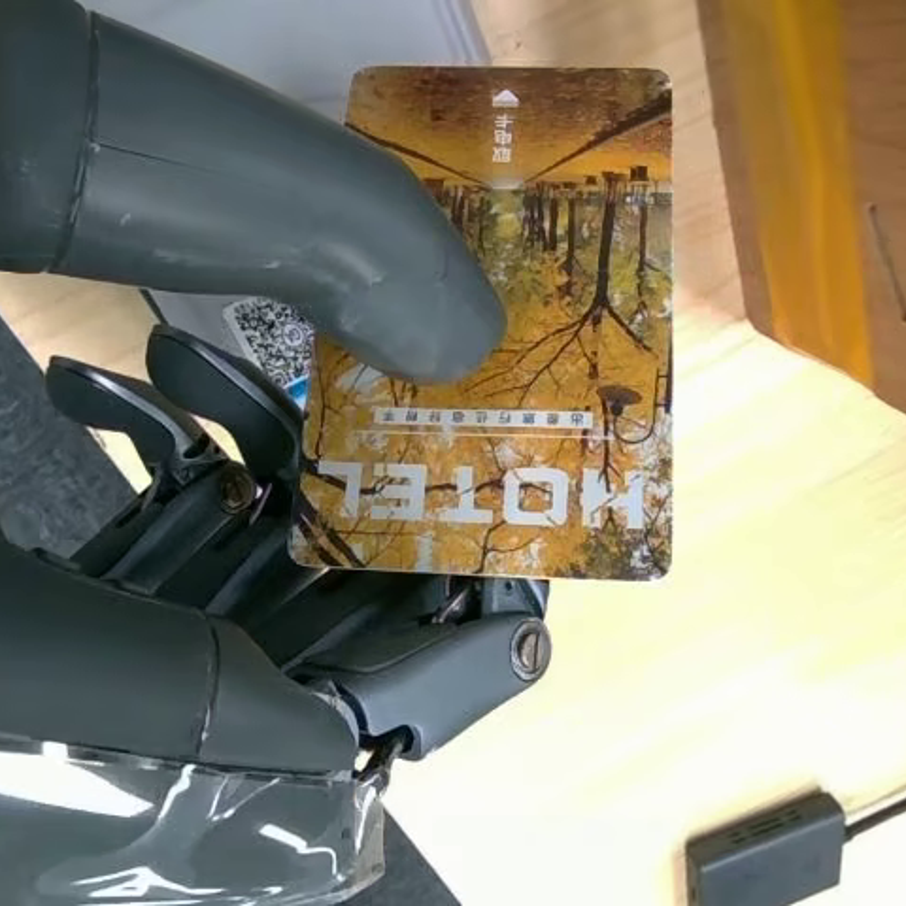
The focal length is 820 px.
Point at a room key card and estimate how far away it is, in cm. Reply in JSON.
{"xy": [497, 472], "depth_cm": 12.2}
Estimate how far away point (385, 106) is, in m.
0.132
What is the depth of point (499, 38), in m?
0.219
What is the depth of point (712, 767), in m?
0.341
